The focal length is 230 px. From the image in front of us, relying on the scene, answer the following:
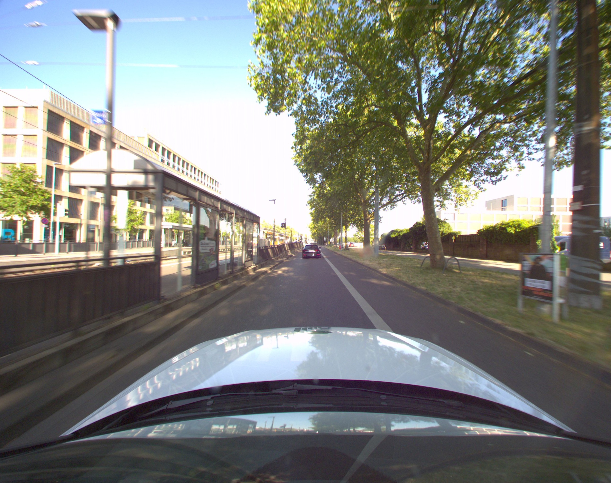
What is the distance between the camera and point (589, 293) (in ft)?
21.3

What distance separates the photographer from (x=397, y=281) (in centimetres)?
848

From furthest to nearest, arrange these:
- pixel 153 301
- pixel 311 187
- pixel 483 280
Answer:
pixel 311 187, pixel 483 280, pixel 153 301

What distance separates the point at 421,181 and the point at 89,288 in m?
13.6

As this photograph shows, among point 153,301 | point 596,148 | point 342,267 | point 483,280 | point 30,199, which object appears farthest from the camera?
point 30,199

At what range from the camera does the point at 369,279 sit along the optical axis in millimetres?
8973

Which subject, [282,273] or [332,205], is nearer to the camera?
[282,273]

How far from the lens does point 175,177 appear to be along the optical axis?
4873 millimetres

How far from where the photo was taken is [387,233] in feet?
153

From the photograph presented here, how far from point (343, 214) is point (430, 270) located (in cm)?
2936

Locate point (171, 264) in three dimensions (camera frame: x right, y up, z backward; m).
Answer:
(-6.29, -1.09, -10.37)

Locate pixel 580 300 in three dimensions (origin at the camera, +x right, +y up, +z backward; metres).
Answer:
(6.33, -1.38, -5.35)

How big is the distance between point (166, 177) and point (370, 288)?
20.3 ft

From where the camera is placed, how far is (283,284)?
8267 millimetres

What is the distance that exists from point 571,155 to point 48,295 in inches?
401

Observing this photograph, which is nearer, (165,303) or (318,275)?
(165,303)

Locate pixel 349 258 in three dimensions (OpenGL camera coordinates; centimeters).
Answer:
(343, -159, -1985)

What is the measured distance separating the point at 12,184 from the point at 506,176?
142 ft

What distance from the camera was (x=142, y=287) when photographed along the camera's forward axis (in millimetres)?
4007

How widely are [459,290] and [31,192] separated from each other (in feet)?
122

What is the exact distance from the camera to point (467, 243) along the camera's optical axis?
22.7 m

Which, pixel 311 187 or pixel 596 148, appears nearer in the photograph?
pixel 596 148

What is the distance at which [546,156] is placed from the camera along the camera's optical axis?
4443mm
